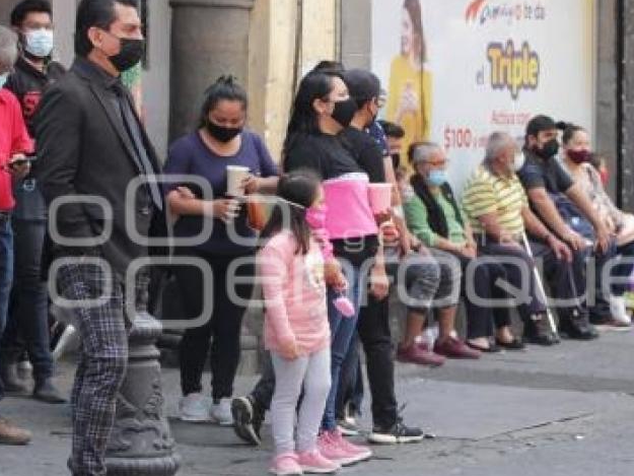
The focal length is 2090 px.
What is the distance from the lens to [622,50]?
17.7 metres

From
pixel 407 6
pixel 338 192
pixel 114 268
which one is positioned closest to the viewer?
pixel 114 268

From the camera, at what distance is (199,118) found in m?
11.9

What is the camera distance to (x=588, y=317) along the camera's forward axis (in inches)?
656

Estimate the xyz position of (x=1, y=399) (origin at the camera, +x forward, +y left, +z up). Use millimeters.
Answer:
(11432, 1724, -881)

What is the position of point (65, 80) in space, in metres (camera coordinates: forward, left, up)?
(8.70, 1.05, 0.65)

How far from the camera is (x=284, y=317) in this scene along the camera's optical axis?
991 centimetres

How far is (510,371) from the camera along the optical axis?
14.3 metres

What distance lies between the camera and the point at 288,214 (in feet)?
33.1

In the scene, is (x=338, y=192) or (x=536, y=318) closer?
(x=338, y=192)

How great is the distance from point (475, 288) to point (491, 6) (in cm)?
254

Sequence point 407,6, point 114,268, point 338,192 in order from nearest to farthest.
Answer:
1. point 114,268
2. point 338,192
3. point 407,6

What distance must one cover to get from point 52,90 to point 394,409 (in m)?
3.25

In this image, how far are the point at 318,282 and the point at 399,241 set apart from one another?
3031 mm

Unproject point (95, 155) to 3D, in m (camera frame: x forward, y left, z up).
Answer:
(8.64, 0.91, 0.34)

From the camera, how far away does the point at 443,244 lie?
1471 centimetres

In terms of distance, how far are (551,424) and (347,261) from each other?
201cm

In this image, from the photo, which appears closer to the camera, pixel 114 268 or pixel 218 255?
pixel 114 268

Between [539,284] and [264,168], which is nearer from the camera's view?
[264,168]

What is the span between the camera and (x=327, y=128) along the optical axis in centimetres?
1071

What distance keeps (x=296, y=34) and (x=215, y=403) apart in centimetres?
336

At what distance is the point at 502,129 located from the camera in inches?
647

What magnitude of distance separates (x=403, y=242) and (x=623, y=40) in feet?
16.5
